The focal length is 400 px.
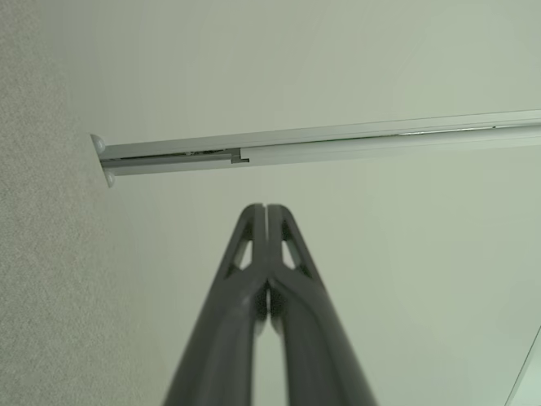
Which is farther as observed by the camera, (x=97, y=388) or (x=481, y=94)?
(x=481, y=94)

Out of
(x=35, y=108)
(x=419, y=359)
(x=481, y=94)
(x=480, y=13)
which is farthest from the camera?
(x=419, y=359)

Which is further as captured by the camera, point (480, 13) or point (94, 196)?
point (480, 13)

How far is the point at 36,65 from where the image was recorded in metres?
0.294

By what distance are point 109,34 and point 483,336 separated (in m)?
1.166

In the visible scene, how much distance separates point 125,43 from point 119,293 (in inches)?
16.85

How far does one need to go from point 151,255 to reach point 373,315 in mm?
572

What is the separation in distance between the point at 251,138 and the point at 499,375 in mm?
1085

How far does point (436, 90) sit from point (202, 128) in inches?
17.26

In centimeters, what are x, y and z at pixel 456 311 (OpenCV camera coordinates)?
(49.0, 28.3, 103.5)

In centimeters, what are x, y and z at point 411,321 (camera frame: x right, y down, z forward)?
(37.6, 31.1, 104.8)

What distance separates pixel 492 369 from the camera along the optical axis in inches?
46.74

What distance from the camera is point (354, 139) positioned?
77.4cm

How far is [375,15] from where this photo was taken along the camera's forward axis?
64.2 cm

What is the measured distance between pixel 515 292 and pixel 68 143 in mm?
1079

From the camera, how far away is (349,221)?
0.860 metres

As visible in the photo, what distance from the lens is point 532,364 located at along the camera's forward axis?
117.7cm

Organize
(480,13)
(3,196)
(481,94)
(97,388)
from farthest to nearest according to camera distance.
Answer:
(481,94)
(480,13)
(97,388)
(3,196)

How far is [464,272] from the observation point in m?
0.959

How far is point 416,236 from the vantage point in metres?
0.890

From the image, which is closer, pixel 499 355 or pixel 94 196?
pixel 94 196

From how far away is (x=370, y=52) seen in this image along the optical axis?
0.675m

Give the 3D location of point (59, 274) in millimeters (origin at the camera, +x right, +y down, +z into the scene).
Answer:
(-152, 51, 290)
